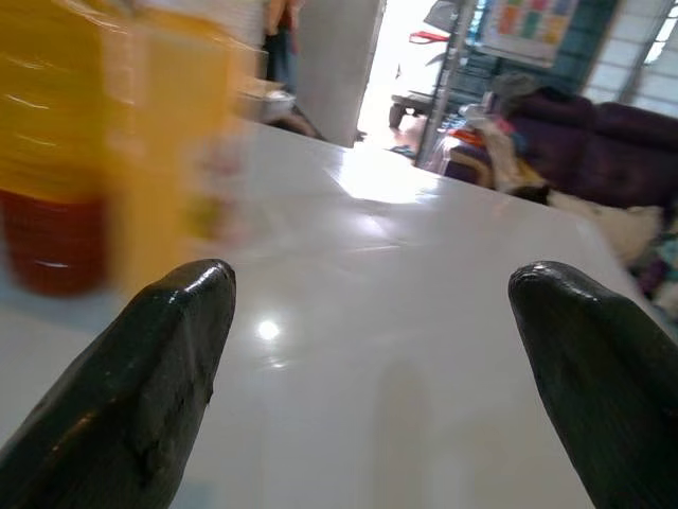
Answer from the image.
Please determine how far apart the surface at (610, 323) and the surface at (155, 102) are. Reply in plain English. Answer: About 16.3 centimeters apart.
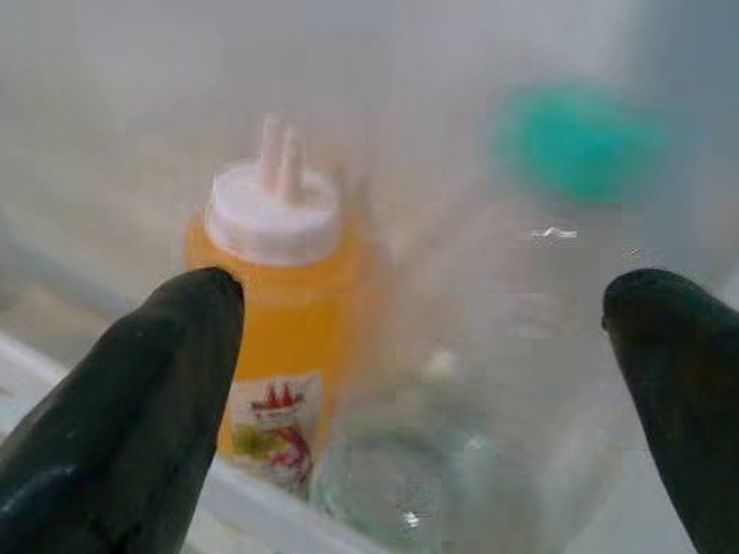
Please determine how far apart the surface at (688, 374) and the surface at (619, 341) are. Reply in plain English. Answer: About 2.0 centimeters apart.
